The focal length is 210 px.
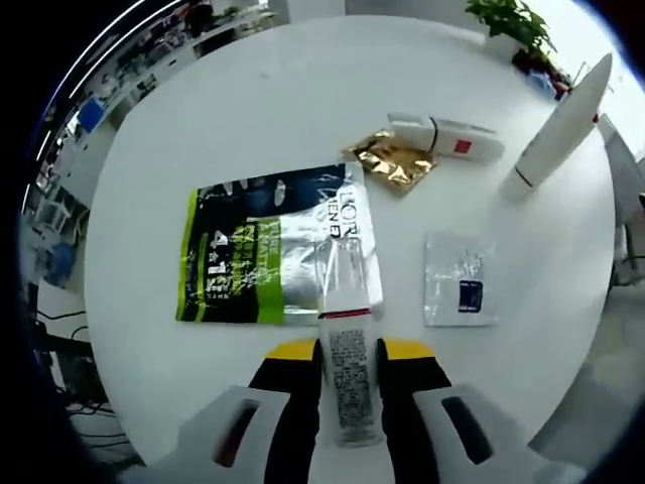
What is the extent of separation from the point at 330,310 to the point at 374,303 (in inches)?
1.51

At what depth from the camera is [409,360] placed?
8.0cm

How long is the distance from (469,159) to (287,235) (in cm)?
18.2

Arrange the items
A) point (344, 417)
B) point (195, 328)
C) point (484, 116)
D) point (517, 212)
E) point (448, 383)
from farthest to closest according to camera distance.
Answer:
point (484, 116) > point (517, 212) > point (195, 328) > point (344, 417) > point (448, 383)

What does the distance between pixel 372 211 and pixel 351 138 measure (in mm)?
80

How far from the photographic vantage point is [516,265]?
13.8 centimetres

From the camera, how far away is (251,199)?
0.155 m

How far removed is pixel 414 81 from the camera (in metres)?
0.228

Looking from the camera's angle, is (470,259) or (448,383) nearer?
(448,383)

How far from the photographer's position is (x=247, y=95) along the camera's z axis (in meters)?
0.221

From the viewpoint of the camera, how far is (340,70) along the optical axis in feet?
0.778

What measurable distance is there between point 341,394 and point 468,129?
225 mm

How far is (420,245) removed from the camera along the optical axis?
0.145 m

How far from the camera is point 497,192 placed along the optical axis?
0.530 feet

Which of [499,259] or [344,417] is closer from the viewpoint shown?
[344,417]

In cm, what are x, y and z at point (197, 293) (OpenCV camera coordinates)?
(-11.1, 3.5, 13.1)

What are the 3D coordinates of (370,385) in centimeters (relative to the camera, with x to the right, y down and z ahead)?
(1.4, 7.1, 9.3)

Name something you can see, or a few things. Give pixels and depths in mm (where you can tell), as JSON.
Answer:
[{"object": "tall white tube", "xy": [559, 136]}, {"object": "blue square", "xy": [462, 292], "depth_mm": 131}, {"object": "red label", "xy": [463, 146], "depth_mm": 157}, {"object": "gold sachet", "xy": [393, 161], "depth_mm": 165}, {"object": "white table", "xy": [252, 111], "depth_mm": 204}, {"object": "silvery tube", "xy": [348, 373], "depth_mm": 95}]
